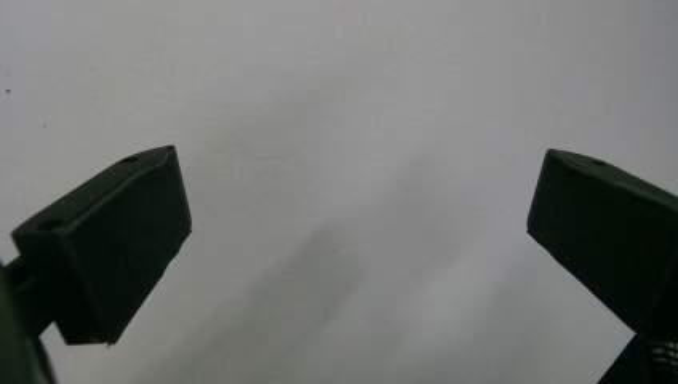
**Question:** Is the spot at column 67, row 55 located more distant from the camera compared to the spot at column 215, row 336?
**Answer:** Yes

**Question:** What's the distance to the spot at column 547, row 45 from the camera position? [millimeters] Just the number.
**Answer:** 197

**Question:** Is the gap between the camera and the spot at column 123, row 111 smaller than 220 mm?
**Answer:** Yes

